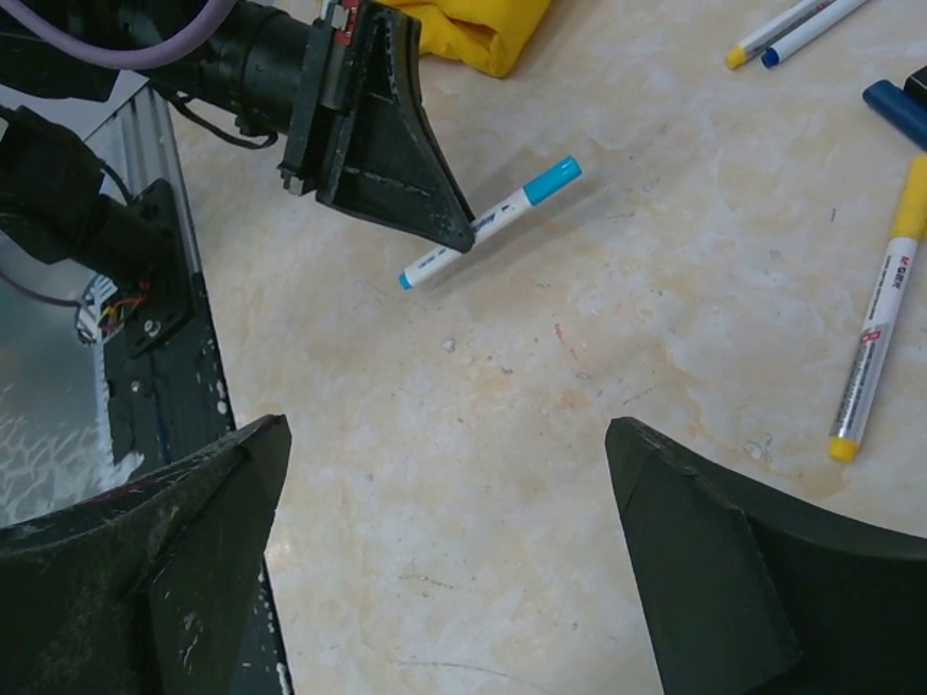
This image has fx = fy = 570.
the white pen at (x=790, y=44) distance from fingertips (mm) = 298
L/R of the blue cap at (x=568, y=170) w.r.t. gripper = right
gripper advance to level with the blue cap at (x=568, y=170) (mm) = 179
